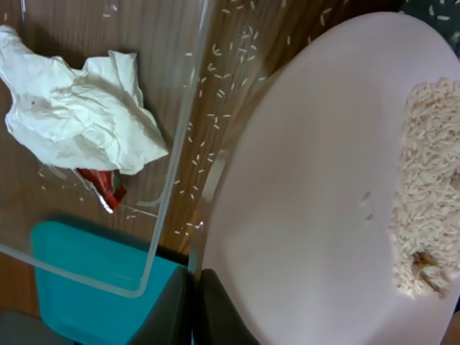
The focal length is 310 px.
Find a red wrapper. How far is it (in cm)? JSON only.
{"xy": [103, 185], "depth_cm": 30.6}
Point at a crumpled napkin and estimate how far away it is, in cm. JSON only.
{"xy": [73, 106], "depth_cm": 26.5}
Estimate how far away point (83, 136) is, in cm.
28.2
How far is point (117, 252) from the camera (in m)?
0.409
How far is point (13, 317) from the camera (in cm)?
58.0
